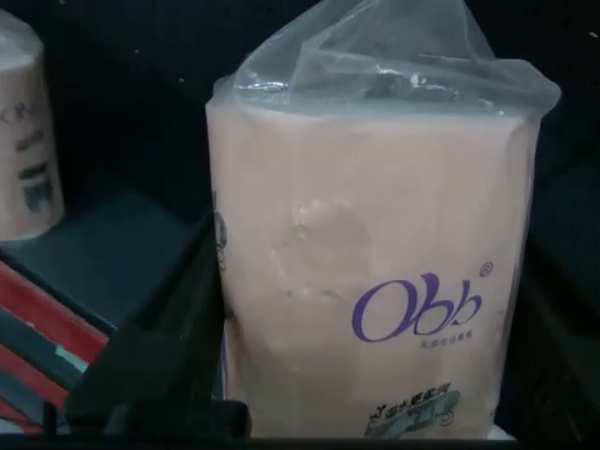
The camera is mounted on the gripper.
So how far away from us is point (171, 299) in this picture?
About 9cm
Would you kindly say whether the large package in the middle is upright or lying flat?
It is upright.
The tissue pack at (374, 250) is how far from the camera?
About 7cm
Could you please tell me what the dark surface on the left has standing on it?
A pale, wrapped package with dark printing is standing on the dark surface on the left.
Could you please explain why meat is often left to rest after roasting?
Resting lets the juices settle back through the meat, so less is lost when it is carved.
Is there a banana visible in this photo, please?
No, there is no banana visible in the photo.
